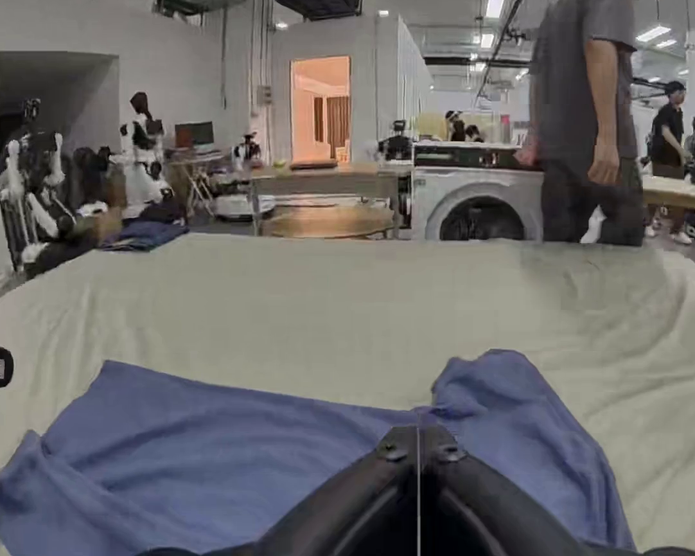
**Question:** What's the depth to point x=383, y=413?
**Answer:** I'd say 385 millimetres.

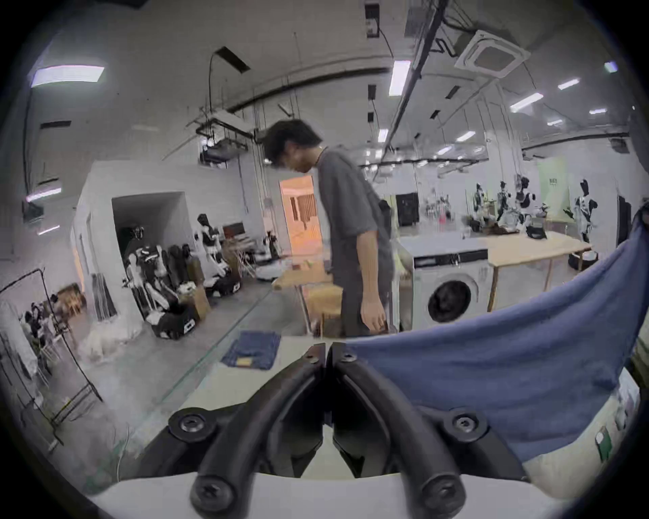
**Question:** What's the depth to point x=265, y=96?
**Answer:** I'd say 2687 millimetres.

